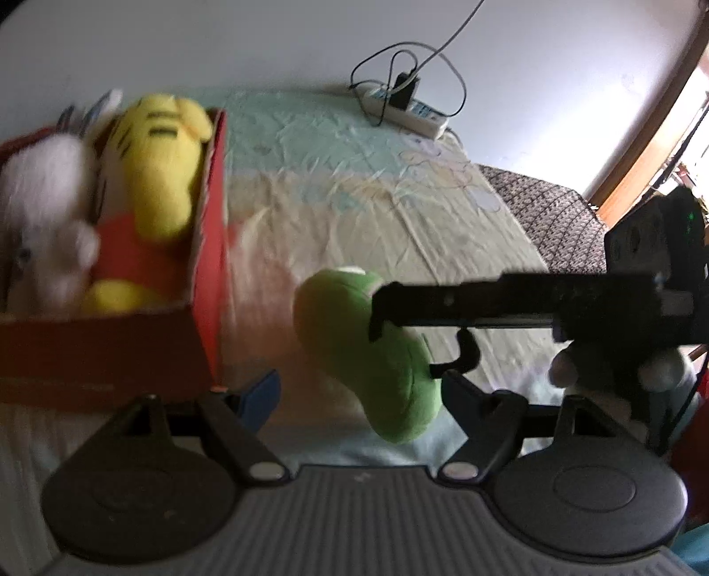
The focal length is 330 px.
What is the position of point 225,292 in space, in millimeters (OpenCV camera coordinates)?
(-117, -4, 266)

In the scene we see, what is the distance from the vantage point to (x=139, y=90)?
0.418 metres

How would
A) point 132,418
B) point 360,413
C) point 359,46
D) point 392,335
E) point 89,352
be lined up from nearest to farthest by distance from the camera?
point 132,418
point 89,352
point 392,335
point 360,413
point 359,46

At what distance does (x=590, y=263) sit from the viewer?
734 millimetres

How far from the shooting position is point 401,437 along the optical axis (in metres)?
0.186

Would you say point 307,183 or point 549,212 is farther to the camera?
point 549,212

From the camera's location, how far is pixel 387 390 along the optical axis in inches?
7.10

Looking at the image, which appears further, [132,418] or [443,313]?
[443,313]

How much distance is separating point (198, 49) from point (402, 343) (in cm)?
60.5

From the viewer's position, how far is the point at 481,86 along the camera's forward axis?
0.630 metres

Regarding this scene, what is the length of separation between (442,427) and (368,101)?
558mm

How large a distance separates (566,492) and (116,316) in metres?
0.153

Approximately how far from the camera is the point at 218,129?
190mm

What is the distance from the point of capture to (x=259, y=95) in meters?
0.509

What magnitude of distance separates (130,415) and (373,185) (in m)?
0.393

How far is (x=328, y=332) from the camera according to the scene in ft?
0.634

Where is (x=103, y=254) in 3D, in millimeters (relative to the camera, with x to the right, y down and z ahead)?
(-132, -22, 128)

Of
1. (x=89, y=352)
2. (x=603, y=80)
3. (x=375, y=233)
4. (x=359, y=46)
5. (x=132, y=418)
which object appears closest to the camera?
(x=132, y=418)

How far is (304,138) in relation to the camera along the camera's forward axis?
447mm

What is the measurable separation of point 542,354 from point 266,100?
582mm

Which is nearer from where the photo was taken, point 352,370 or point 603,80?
point 352,370

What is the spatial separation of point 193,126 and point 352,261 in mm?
203

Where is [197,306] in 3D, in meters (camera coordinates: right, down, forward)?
(-0.070, 0.004, 0.127)
